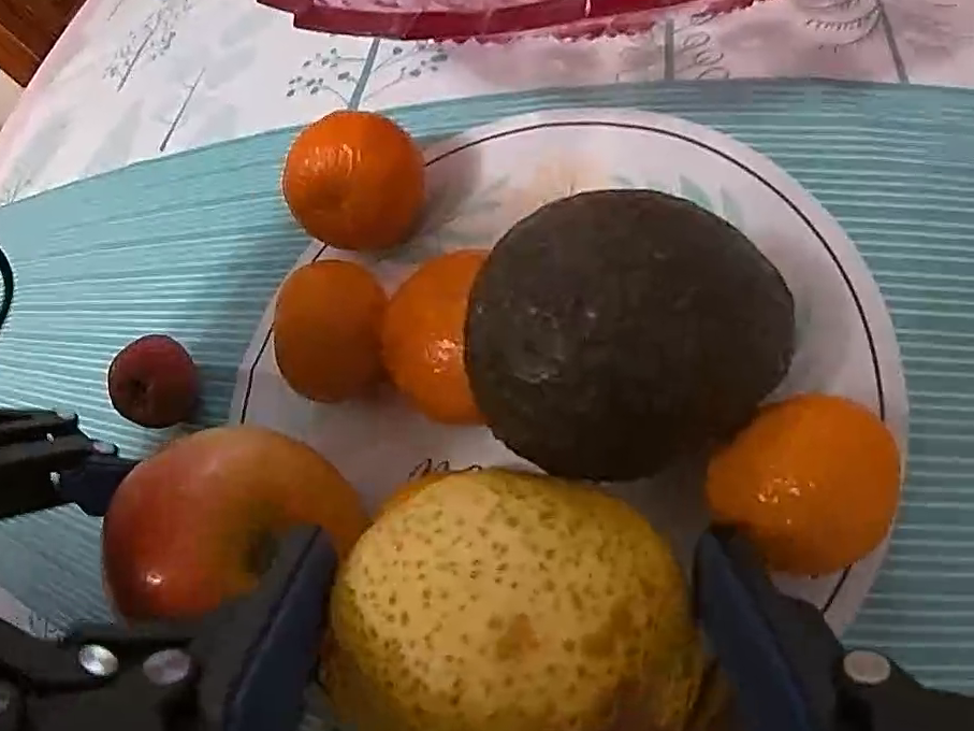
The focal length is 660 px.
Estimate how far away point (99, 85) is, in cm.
37.5
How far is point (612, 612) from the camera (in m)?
0.10
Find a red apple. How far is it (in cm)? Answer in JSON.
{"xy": [150, 376], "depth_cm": 19.7}
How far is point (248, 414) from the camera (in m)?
0.21
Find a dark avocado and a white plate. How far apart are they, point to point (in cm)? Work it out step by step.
Dark avocado: pixel (628, 328), depth: about 10.6 cm
White plate: pixel (491, 173), depth: about 21.0 cm
Difference across the image: about 6.2 cm
Depth difference = 21.0 - 10.6 = 10.4 cm
Distance = sqrt(difference across the image^2 + depth difference^2) = sqrt(6.2^2 + 10.4^2) = 12.1 cm
